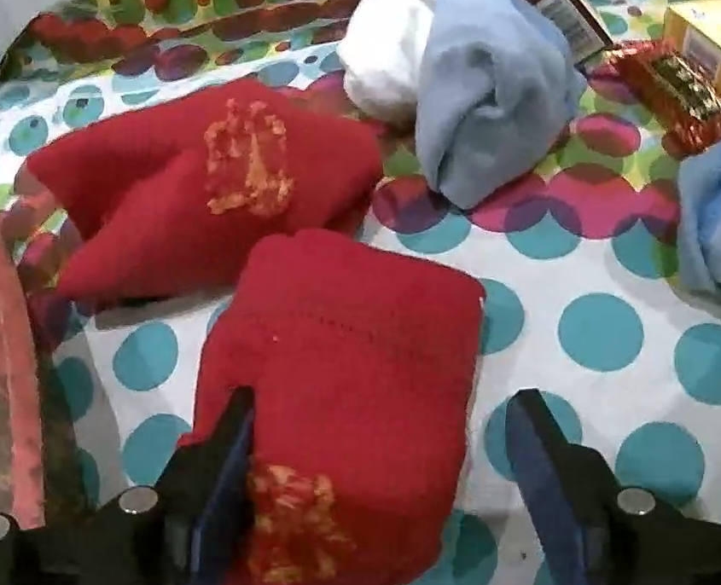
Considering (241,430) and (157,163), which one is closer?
(241,430)

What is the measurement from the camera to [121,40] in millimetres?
282

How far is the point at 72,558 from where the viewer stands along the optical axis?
6.7cm

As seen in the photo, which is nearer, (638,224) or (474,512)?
(474,512)

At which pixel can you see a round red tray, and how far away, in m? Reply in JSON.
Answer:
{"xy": [4, 284], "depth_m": 0.134}

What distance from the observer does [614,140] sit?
0.541 ft

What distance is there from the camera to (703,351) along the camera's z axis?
12.0 cm

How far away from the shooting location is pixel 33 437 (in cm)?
10.4

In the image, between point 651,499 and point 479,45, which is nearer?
point 651,499

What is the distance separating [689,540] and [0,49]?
0.434 m

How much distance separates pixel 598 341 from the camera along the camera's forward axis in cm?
13.0

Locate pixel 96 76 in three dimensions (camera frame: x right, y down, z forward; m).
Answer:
(-0.146, -0.115, 0.244)

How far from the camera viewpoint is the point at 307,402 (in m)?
0.103

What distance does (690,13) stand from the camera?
0.510ft

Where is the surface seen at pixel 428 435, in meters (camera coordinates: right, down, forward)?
(0.014, 0.030, 0.105)

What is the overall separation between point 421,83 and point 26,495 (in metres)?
0.152

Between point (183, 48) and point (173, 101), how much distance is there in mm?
151

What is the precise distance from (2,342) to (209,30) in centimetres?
19.6
